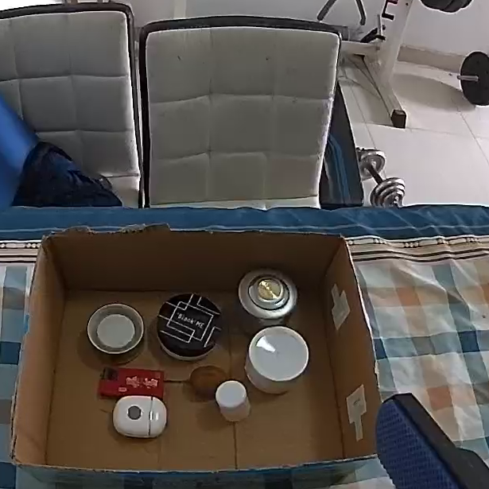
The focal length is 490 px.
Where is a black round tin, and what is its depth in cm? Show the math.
Position in the image: (191, 324)
Edges: (189, 293), (189, 359)
Apparent size = 359 - 293 = 66 px
True size ≈ 7.8 cm
Depth = focal length · true size / apparent size = 490 · 7.8 / 66 = 57.9 cm
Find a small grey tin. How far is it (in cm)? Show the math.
Position in the image: (117, 327)
Edges: (87, 329), (144, 329)
Apparent size = 144 - 87 = 57 px
True size ≈ 6.5 cm
Depth = focal length · true size / apparent size = 490 · 6.5 / 57 = 55.9 cm
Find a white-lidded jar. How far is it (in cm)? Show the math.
Position in the image: (278, 358)
Edges: (250, 382), (298, 334)
Apparent size = √((298 - 250)² + (382 - 334)²) = 68 px
True size ≈ 7.5 cm
Depth = focal length · true size / apparent size = 490 · 7.5 / 68 = 54.0 cm
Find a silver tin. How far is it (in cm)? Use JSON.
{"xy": [268, 291], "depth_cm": 53.8}
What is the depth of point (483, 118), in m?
2.06
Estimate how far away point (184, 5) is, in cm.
190.5
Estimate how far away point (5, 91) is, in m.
1.01
